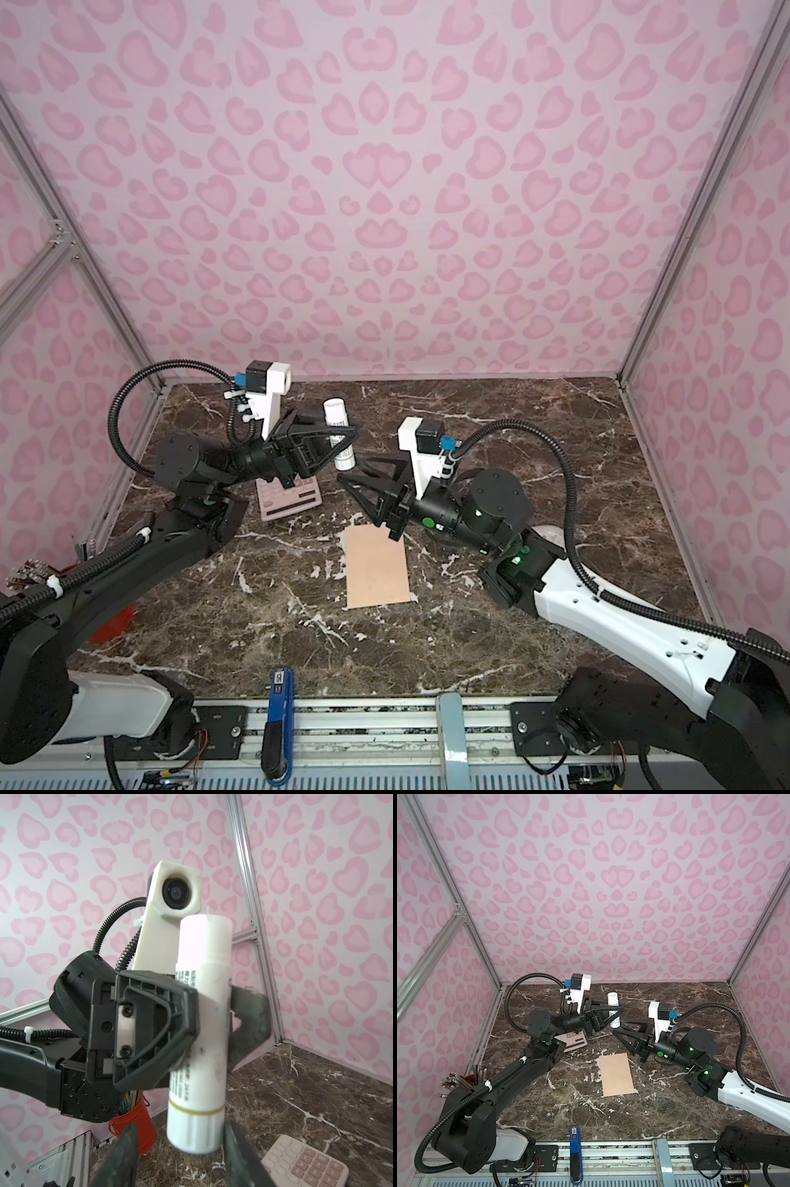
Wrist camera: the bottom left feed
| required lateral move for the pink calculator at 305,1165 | Right |
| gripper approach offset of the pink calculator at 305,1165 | 154 millimeters |
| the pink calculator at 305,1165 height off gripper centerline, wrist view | Down 346 millimeters |
